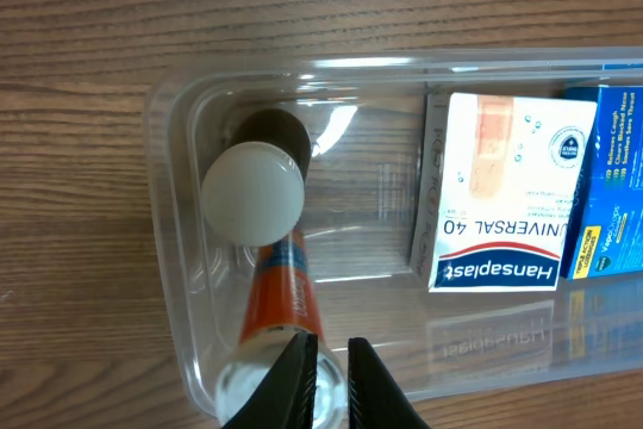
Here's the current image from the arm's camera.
### Is it false that the container at (x=460, y=343) sits left of the photo's centre?
yes

### Would turning the camera to the right make the white box at (x=504, y=142) drift toward the edge of the frame?
no

